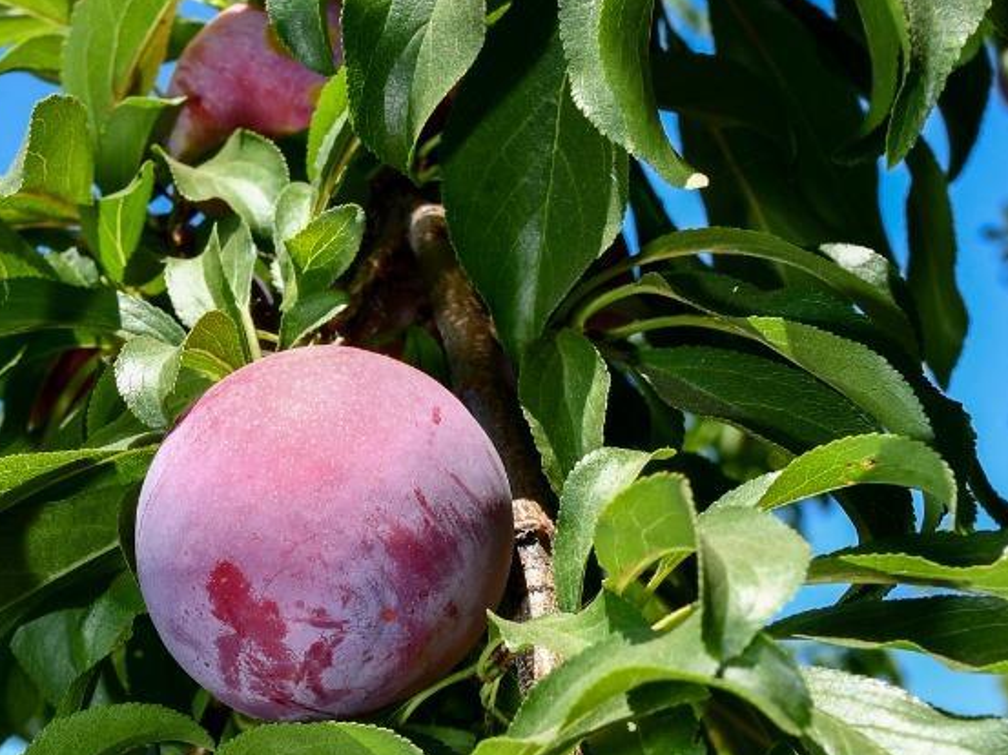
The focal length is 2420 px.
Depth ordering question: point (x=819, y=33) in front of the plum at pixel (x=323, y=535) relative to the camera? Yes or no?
No

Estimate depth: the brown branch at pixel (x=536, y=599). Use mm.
About 423 millimeters from the camera.

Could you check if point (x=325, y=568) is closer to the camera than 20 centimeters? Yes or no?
No

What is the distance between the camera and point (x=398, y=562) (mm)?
The depth is 396 millimeters.

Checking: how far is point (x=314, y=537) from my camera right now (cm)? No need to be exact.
Around 39 centimeters.

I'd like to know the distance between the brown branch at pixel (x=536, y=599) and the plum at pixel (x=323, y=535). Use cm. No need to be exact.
Around 5 centimeters, point to point.

